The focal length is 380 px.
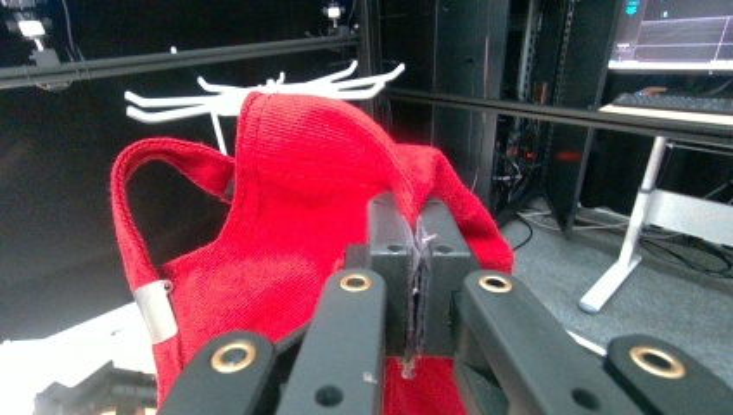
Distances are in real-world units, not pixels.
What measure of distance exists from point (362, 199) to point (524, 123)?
2047 millimetres

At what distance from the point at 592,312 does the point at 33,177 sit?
1.871 meters

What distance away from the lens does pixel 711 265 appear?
162.9 cm

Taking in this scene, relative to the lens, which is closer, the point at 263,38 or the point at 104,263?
the point at 104,263

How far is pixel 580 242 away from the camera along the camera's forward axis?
72.19 inches

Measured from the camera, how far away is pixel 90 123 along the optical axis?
1084 millimetres

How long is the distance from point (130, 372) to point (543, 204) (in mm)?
2184

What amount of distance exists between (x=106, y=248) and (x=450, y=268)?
143.5 cm

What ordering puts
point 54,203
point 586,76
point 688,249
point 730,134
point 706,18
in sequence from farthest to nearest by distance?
point 688,249
point 586,76
point 706,18
point 54,203
point 730,134

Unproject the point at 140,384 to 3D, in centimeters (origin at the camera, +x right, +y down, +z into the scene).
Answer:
(-24.0, 18.9, 39.7)

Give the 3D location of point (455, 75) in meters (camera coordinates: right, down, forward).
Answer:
(0.400, -0.589, 1.675)

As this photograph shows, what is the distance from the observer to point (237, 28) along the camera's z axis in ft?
4.160

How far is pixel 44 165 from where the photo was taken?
1.041 meters

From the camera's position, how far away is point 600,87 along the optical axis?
1.386 metres

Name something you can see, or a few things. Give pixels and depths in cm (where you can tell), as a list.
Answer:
- white desk leg (630, 241): 154.8 cm
- red cap (286, 260)

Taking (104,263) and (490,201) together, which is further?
(490,201)

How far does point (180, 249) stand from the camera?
138.6 cm

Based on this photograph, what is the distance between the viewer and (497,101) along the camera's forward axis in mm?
1198
